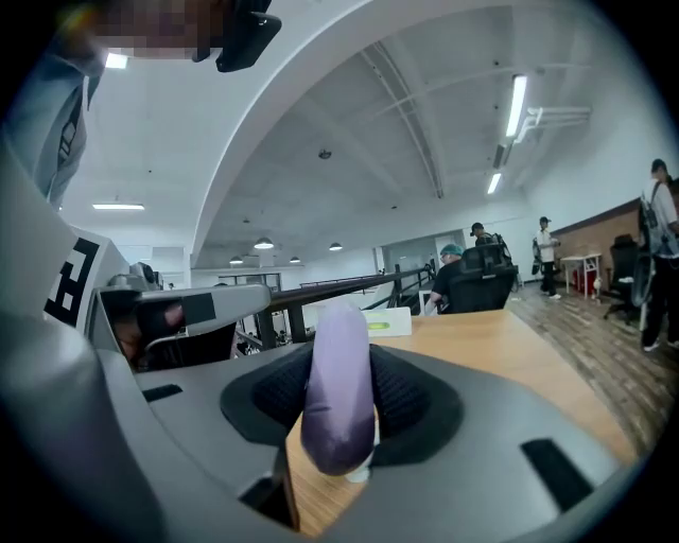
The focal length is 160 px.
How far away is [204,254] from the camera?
5.591 meters

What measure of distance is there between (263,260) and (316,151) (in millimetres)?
4866

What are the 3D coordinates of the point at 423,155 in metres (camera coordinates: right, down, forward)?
(1.732, -2.388, 2.715)

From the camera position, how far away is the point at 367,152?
2852 mm

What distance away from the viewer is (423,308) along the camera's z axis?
2.002 metres

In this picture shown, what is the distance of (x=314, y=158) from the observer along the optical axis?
2.908m

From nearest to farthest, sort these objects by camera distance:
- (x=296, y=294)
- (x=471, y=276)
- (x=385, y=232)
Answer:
(x=296, y=294)
(x=471, y=276)
(x=385, y=232)

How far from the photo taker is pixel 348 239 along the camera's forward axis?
649.2 cm

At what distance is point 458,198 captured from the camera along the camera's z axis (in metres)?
4.350

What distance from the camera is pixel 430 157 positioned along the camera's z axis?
2839 millimetres

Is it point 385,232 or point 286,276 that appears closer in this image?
point 385,232

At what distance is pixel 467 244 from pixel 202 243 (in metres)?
7.365

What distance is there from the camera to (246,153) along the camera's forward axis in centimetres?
103.3

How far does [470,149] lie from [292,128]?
11.868ft

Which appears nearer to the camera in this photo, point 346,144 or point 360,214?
point 346,144

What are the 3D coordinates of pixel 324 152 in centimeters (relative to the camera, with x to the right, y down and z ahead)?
(-24.0, -170.0, 201.4)

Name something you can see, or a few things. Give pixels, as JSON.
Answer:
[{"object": "soap", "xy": [337, 395]}]

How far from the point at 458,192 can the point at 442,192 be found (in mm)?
654
